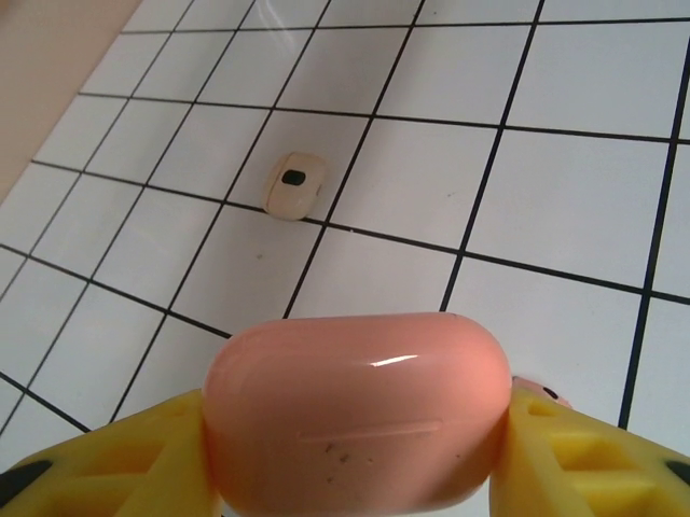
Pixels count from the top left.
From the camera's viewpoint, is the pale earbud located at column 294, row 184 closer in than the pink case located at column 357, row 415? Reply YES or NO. NO
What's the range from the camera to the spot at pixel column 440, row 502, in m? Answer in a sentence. The distance from the camera to the spot at pixel column 440, row 502 is 0.080 m.
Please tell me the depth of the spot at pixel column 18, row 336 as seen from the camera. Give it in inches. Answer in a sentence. The spot at pixel column 18, row 336 sits 14.7 in from the camera.
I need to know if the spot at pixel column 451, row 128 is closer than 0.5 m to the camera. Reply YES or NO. YES
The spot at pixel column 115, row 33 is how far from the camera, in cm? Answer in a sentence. Along the camera's viewing axis, the spot at pixel column 115, row 33 is 54.1 cm out.
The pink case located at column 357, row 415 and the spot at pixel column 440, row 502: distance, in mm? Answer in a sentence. The distance of the pink case located at column 357, row 415 from the spot at pixel column 440, row 502 is about 26 mm.
